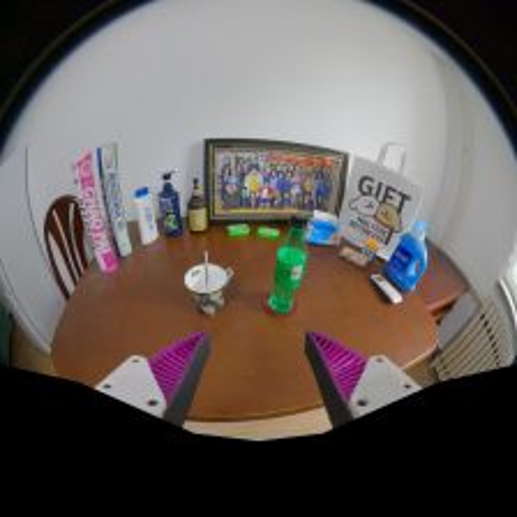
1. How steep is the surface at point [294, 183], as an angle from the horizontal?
roughly 80 degrees
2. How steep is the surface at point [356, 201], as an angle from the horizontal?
roughly 88 degrees
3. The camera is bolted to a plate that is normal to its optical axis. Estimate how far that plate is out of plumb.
roughly 37 degrees
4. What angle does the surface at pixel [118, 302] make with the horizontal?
roughly 0 degrees
